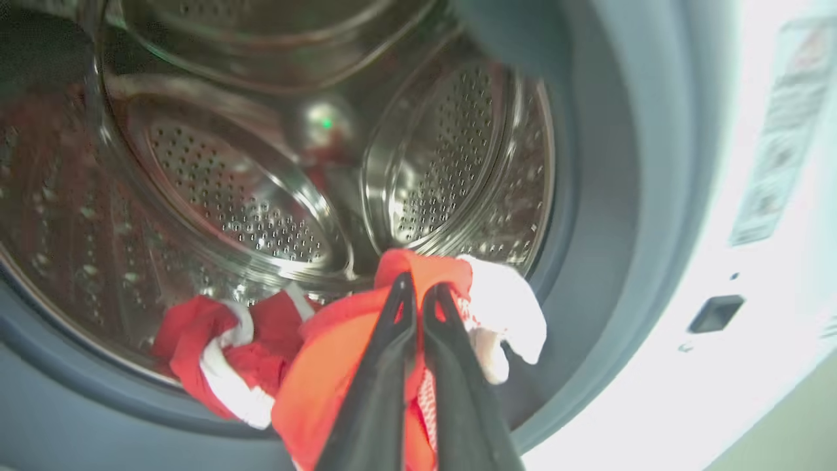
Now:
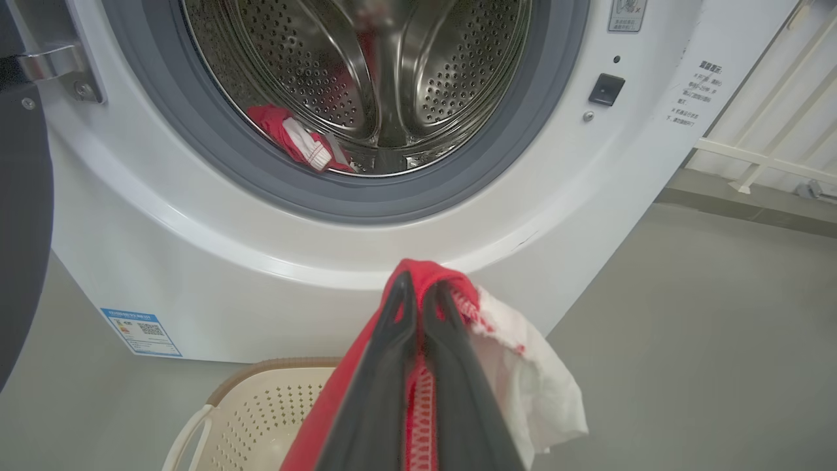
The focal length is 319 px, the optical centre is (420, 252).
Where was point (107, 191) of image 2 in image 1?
out of view
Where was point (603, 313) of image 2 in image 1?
hidden
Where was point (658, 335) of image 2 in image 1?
hidden
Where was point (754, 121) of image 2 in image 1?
hidden
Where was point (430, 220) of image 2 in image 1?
out of view
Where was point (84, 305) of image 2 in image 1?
out of view
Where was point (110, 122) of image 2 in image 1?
out of view
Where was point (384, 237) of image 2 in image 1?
out of view
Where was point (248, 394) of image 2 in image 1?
out of view
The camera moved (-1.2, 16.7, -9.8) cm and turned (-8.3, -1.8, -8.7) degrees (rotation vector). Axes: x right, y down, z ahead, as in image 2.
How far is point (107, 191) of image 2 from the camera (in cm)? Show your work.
Same point in image 1: out of view, so can't triangulate
Depth ≈ 27.4 cm
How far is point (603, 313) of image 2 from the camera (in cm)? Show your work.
Same point in image 1: hidden, so can't triangulate
Depth ≈ 75.6 cm
